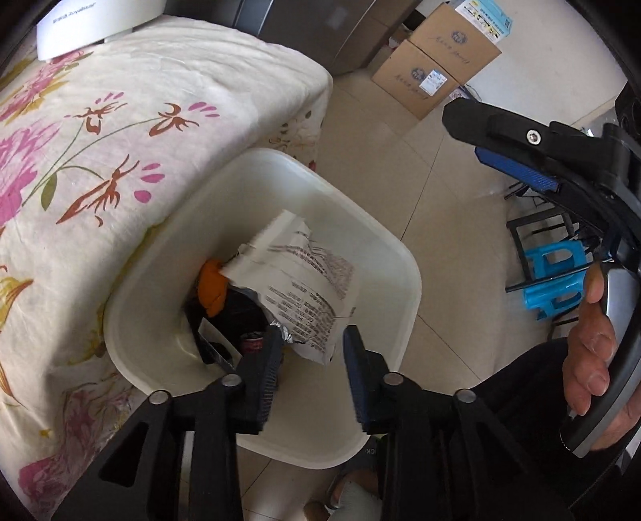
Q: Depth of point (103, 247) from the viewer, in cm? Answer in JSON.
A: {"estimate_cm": 10.0}
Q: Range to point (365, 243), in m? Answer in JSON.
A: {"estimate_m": 0.257}
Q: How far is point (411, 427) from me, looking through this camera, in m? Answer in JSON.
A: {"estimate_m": 0.050}
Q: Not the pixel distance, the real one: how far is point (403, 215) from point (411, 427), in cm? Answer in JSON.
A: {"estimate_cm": 72.5}
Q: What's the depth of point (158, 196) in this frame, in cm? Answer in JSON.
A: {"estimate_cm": 12.4}
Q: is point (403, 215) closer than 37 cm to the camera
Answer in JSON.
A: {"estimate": false}
